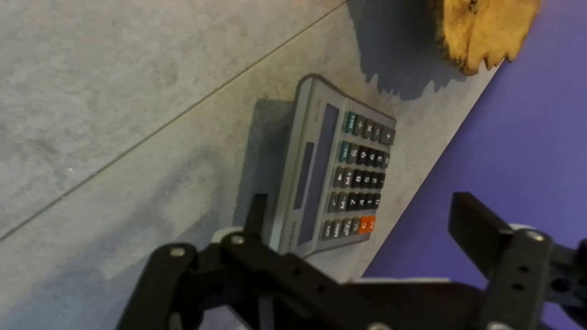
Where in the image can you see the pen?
I don't see any pen in this image.
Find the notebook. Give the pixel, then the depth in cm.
This image doesn't seem to have a notebook in it.
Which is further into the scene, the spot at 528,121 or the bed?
I can't spot any bed.
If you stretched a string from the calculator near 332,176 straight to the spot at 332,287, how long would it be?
About 13.3cm apart.
